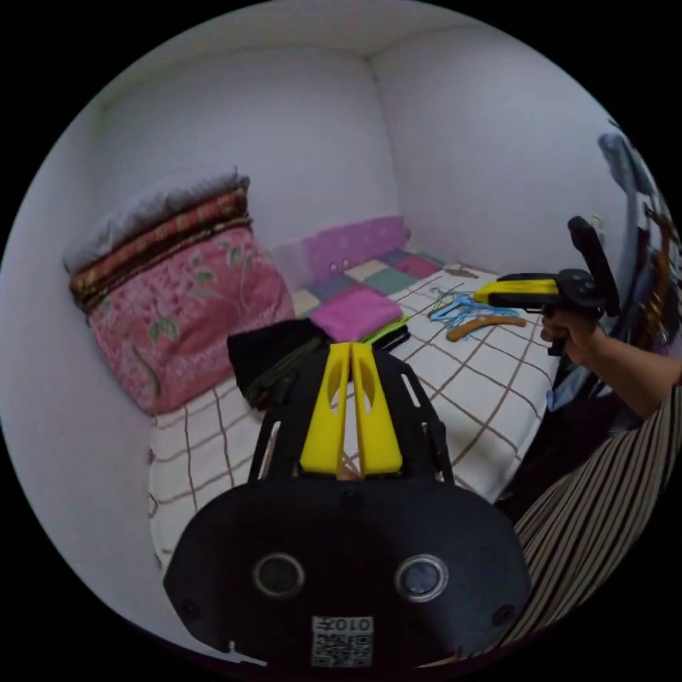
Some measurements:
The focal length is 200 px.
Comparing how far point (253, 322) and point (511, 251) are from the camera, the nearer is point (253, 322).
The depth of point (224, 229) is 682 millimetres.
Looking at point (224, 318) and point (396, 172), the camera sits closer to point (224, 318).
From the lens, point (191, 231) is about 604 millimetres away.
